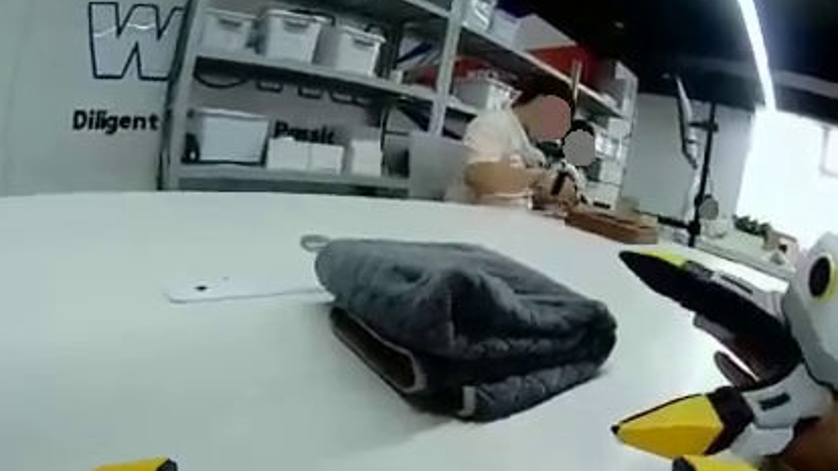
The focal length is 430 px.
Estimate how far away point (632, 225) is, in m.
1.251
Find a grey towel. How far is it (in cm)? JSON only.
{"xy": [460, 326], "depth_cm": 22.9}
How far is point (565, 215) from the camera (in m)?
1.488
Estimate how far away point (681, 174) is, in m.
5.257
